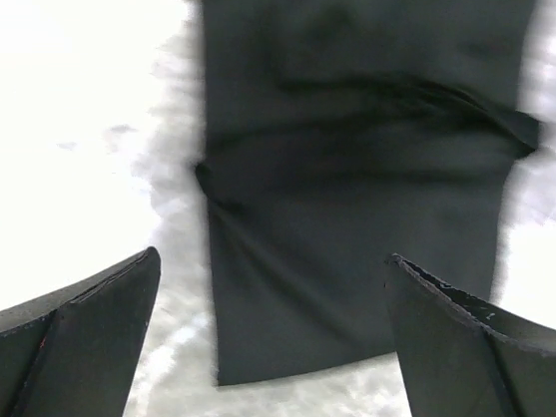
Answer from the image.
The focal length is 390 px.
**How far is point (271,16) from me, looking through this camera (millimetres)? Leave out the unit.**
201

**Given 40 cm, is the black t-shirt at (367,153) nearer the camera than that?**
Yes.

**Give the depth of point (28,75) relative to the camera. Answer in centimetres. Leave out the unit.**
18.6

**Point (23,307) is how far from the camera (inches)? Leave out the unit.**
3.6

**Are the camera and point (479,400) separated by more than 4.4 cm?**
Yes.

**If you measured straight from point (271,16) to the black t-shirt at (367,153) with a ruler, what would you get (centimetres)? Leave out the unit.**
9.5

